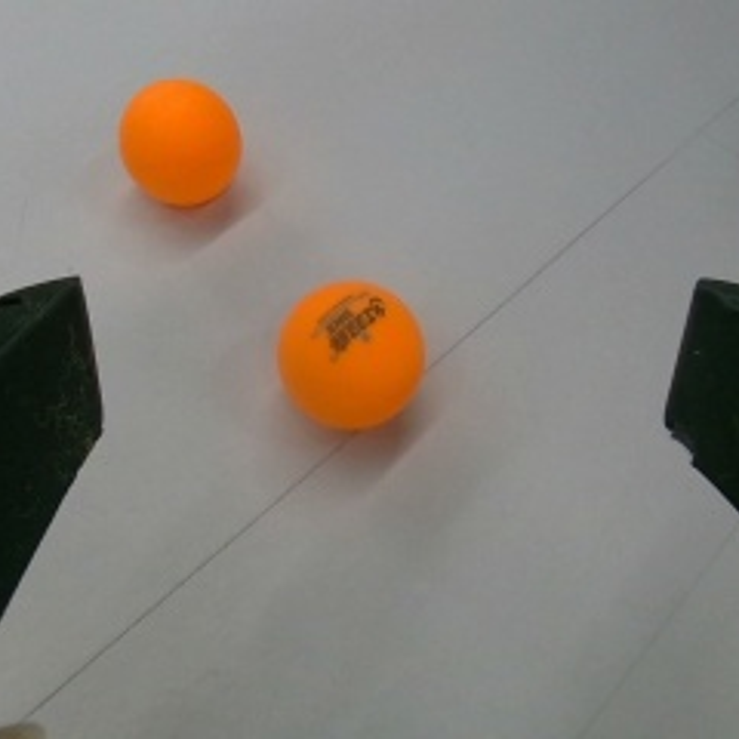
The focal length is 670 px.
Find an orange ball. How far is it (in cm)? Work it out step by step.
Pixel: (180, 133)
Opposite edges: (180, 81), (180, 204)
Span in the image = 204 - 81 = 123 px
True span ≈ 3.8 cm
Depth = focal length × true span / span in the image = 670 × 3.8 / 123 = 20.7 cm
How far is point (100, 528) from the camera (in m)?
0.176
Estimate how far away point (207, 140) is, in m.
0.211
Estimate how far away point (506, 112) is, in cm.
26.7
